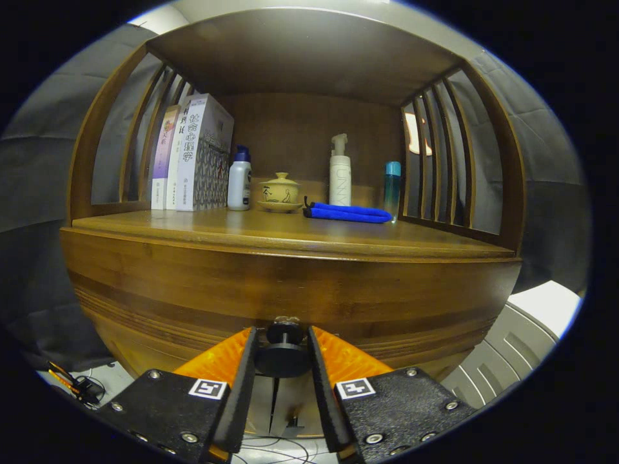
Prompt: Depth estimate for the drawer at pixel (276, 293), please. [cm]
Response: 14.2

Prompt: Work out how far the spot at pixel (396, 247) is from the camera's viewpoint. [cm]
Response: 15.3

Prompt: Am I right that the tabletop at pixel (263, 233) is closer to the camera than the spot at pixel (314, 331), or not? Yes or no?
Response: No

Prompt: From the camera's viewpoint, is the spot at pixel (376, 185) closer in than the spot at pixel (284, 264)? Yes or no?
Response: No

Prompt: Which one is less deep in the scene, the spot at pixel (318, 200) or the spot at pixel (380, 267)?
Response: spot at pixel (380, 267)

Prompt: I need the actual distance from the drawer at pixel (276, 293) to the spot at pixel (318, 200), not the on-screen one. [cm]
Response: 37.7

Prompt: Along the viewing direction, how far away is the spot at pixel (346, 280)? [cm]
Response: 14.3

Prompt: Distance from the spot at pixel (314, 331) to the spot at pixel (376, 185)? [cm]
Response: 45.3

